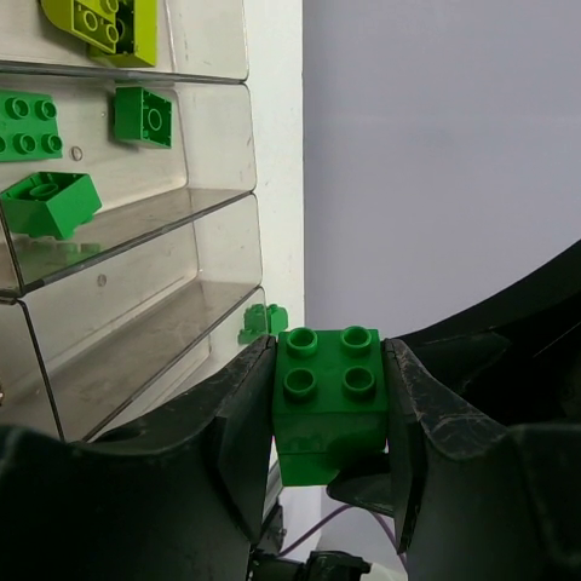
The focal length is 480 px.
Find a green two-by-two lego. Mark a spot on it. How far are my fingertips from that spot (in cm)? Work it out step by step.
Where the fingertips would meet: pixel (332, 348), depth ≈ 14.9 cm
Green two-by-two lego: pixel (328, 400), depth ≈ 12.6 cm
Forward = object depth - fingertip depth = 12.6 - 14.9 = -2.3 cm
Right of the fingertips ≈ 0.0 cm
Down from the fingertips ≈ 1.1 cm
Total distance = √(forward² + right² + down²) = √((-2.3)² + 0.0² + 1.1²) = 2.5 cm
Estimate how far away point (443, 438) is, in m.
0.071
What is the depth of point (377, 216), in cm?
70.7
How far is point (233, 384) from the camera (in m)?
0.101
